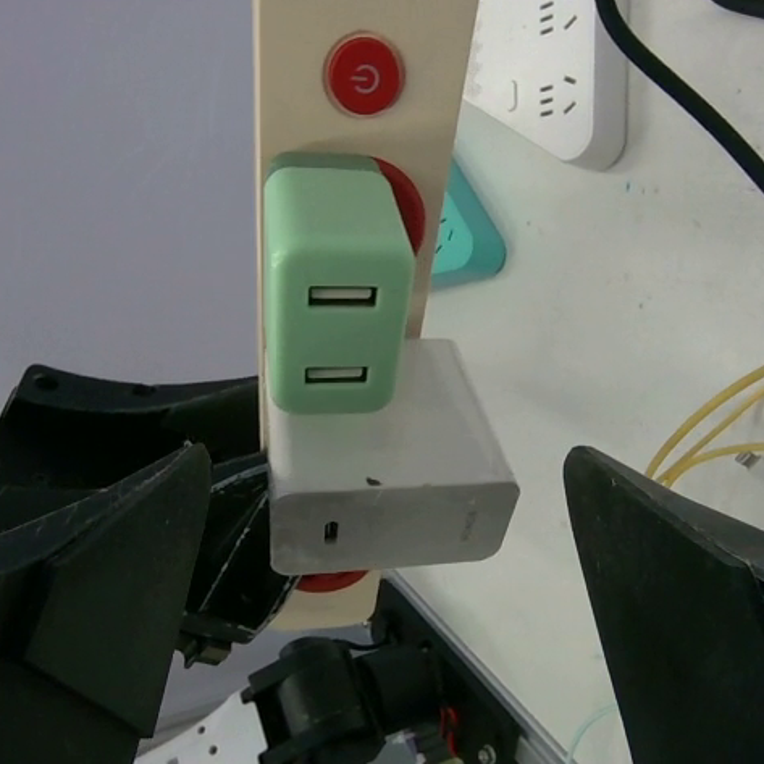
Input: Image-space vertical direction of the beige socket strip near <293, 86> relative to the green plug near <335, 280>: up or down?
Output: up
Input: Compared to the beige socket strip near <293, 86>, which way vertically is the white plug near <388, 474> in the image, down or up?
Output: down
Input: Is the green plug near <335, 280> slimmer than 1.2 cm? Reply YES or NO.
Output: NO
